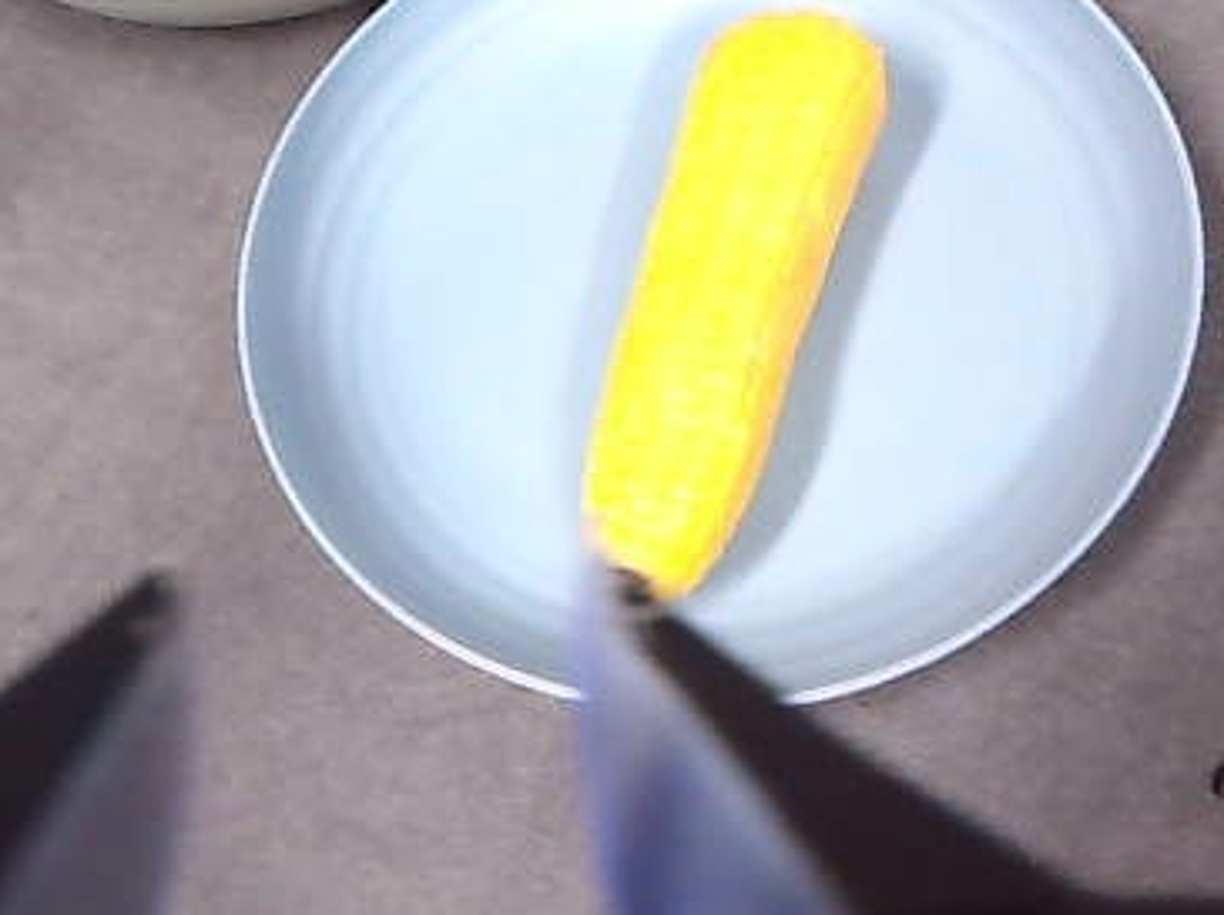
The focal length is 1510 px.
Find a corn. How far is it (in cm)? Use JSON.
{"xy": [786, 102], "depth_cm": 31.3}
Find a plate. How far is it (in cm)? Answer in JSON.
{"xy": [457, 186], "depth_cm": 36.7}
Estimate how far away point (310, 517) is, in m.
0.316
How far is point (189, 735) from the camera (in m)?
0.328
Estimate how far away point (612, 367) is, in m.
0.305
